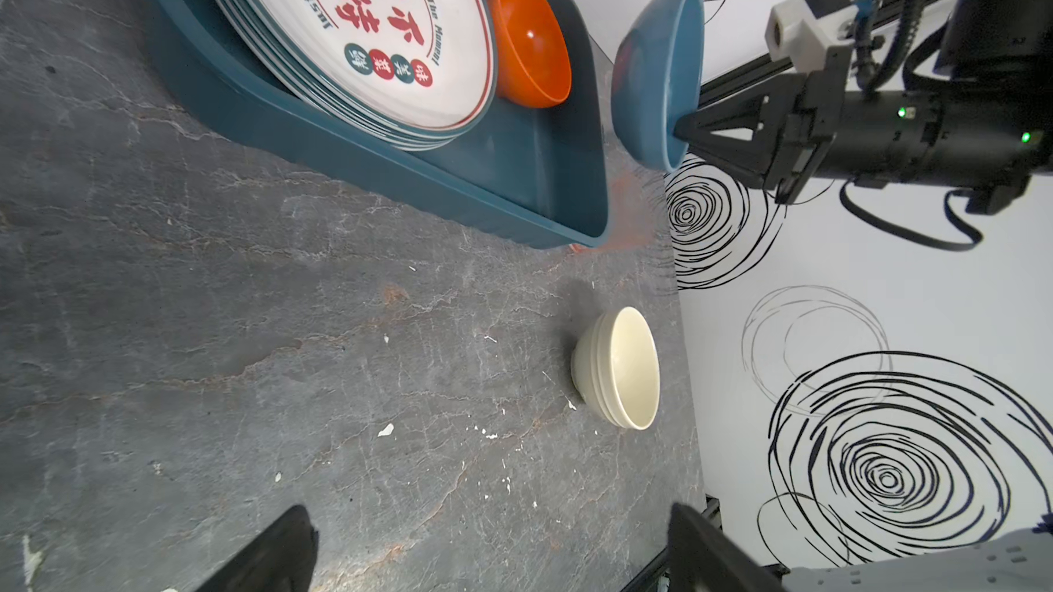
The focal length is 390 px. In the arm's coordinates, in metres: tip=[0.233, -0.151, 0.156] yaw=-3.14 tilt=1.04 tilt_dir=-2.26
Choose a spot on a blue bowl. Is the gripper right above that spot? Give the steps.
Blue bowl: pixel (656, 72)
Where the gripper would land: (262, 467)
Error right in the picture: about 0.149 m
Error up in the picture: about 0.222 m
Picture right, in the arm's axes = (cos(yaw), sin(yaw)) = (cos(-3.14), sin(-3.14)) = (-1.000, -0.002)
Picture up, in the arm's axes = (-sin(yaw), cos(yaw)) = (0.002, -1.000)
Move = error right * picture right + error up * picture up = 0.149 * (-1.000, -0.002) + 0.222 * (0.002, -1.000) = (-0.149, -0.222) m
New position = tip + move = (0.233, -0.151) + (-0.149, -0.222) = (0.084, -0.373) m
Length of the move = sqrt((-0.149)^2 + (-0.222)^2) = 0.267 m
Lined up (within 0.02 m)? 0.267 >= 0.02, so no
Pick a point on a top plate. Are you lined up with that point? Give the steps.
Top plate: pixel (382, 14)
Where the gripper would land: (262, 467)
Error right in the picture: about 0.026 m
Error up in the picture: about 0.264 m
Picture right, in the arm's axes = (cos(yaw), sin(yaw)) = (cos(-3.14), sin(-3.14)) = (-1.000, -0.002)
Picture up, in the arm's axes = (-sin(yaw), cos(yaw)) = (0.002, -1.000)
Move = error right * picture right + error up * picture up = 0.026 * (-1.000, -0.002) + 0.264 * (0.002, -1.000) = (-0.025, -0.264) m
New position = tip + move = (0.233, -0.151) + (-0.025, -0.264) = (0.208, -0.415) m
Length of the move = sqrt((-0.025)^2 + (-0.264)^2) = 0.265 m
Lined up (within 0.02 m)? 0.265 >= 0.02, so no
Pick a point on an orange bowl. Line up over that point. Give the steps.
Orange bowl: pixel (529, 84)
Where the gripper would land: (262, 467)
Error right in the picture: about 0.148 m
Error up in the picture: about 0.275 m
Picture right, in the arm's axes = (cos(yaw), sin(yaw)) = (cos(-3.14), sin(-3.14)) = (-1.000, -0.002)
Picture up, in the arm's axes = (-sin(yaw), cos(yaw)) = (0.002, -1.000)
Move = error right * picture right + error up * picture up = 0.148 * (-1.000, -0.002) + 0.275 * (0.002, -1.000) = (-0.147, -0.275) m
New position = tip + move = (0.233, -0.151) + (-0.147, -0.275) = (0.086, -0.426) m
Length of the move = sqrt((-0.147)^2 + (-0.275)^2) = 0.312 m
Lined up before moving (within 0.02 m)? 0.312 >= 0.02, so no
